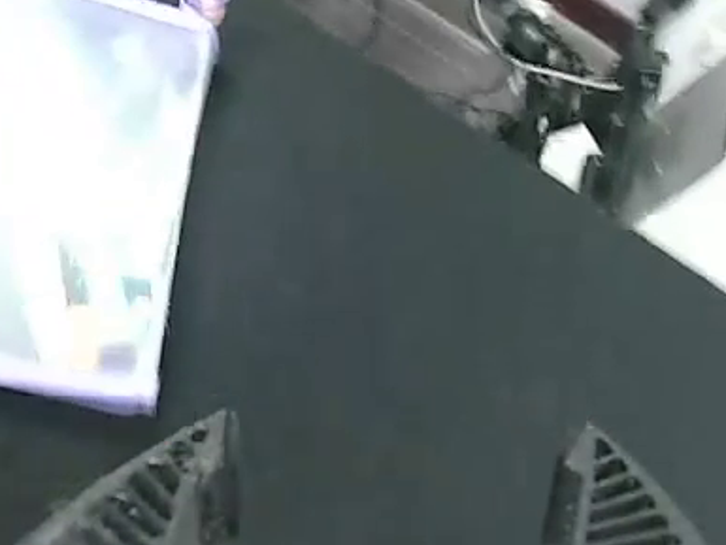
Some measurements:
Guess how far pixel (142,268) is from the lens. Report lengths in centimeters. It's 39.8 centimeters away.
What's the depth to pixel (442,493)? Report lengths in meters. It's roughly 0.414 meters from the lens.
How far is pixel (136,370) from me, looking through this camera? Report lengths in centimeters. The depth is 37.5 centimeters.
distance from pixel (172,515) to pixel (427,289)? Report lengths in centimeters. 36.2 centimeters
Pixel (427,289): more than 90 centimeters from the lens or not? no
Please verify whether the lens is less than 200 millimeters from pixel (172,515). yes
